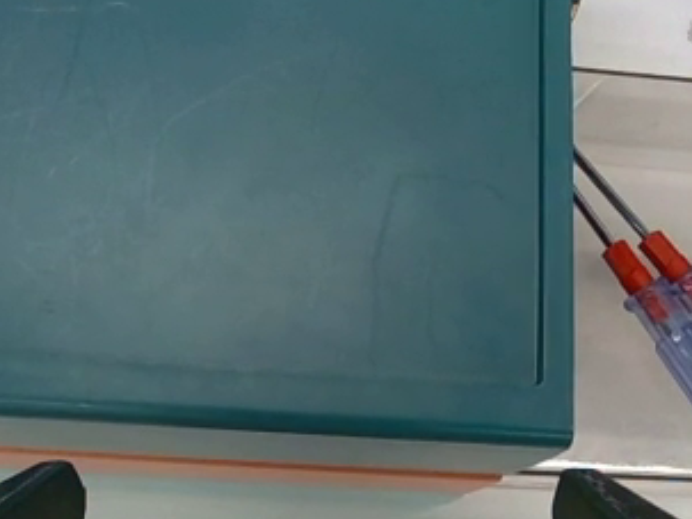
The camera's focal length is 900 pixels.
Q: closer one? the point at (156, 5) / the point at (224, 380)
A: The point at (224, 380)
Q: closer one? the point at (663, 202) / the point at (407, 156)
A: The point at (407, 156)
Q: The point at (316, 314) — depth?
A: Roughly 218 mm
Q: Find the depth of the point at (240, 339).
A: Roughly 215 mm
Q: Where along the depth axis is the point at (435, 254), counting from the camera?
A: Roughly 225 mm
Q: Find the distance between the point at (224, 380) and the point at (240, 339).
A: Roughly 11 mm
